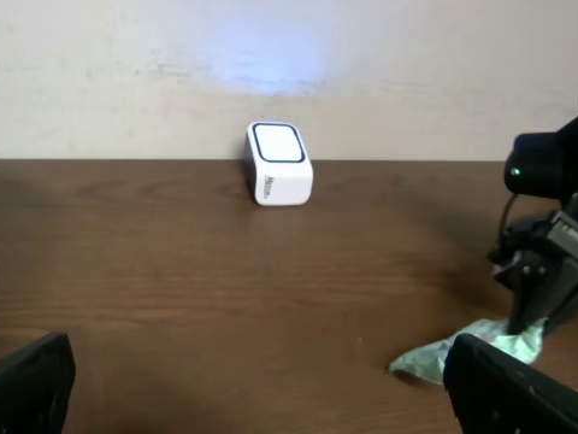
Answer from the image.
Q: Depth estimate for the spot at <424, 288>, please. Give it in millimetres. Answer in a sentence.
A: The camera is 508 mm from the spot at <424, 288>.
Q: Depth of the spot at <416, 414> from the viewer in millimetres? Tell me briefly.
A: Somewhere near 360 mm.
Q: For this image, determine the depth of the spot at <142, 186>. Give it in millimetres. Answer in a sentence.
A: It's roughly 575 mm from the lens.
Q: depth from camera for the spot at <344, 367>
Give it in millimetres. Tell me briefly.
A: Looks like 386 mm.
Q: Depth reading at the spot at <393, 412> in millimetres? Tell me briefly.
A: Somewhere near 356 mm.
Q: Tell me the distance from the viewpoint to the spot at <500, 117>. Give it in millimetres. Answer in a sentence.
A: The depth is 841 mm.
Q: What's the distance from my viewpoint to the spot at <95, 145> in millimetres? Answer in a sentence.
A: I'd estimate 606 mm.
